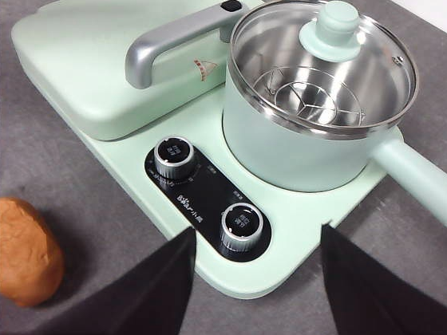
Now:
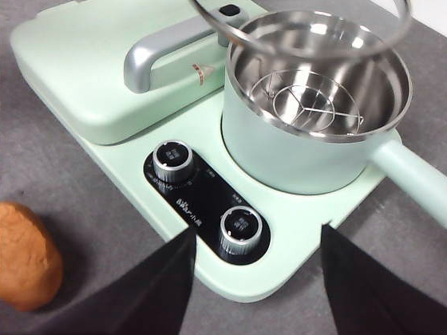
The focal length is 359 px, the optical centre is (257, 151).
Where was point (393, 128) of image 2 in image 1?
[395, 125]
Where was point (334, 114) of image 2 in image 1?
[336, 111]
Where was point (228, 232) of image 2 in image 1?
[229, 229]
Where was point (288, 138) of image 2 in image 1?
[289, 135]
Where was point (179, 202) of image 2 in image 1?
[180, 198]
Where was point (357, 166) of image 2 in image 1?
[358, 164]
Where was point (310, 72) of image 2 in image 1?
[311, 68]
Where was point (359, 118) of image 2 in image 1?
[361, 115]
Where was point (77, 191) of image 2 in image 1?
[77, 187]
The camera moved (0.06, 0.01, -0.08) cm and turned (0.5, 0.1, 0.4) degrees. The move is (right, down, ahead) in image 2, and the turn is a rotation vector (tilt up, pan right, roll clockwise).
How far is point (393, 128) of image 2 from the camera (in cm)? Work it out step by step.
In image 1: (395, 125)
Lens distortion: small
With the camera's turn undone = (395, 125) rotated by (-0.5, -0.1, -0.4) degrees = (394, 127)
Disparity in x = 394 − 393 = 1 px, too small to triangulate
Estimated depth ≈ 27.9 cm
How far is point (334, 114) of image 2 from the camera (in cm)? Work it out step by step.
In image 1: (336, 111)
Lens distortion: small
With the camera's turn undone = (336, 111) rotated by (-0.5, -0.1, -0.4) degrees = (335, 114)
Disparity in x = 335 − 334 = 1 px, too small to triangulate
Estimated depth ≈ 34.9 cm
